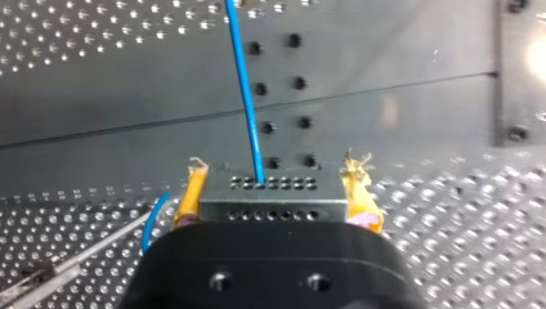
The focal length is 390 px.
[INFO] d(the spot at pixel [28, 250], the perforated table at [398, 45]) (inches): 17
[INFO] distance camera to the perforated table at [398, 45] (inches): 11
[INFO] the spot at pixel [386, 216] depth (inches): 12
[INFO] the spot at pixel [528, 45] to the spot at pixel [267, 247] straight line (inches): 10
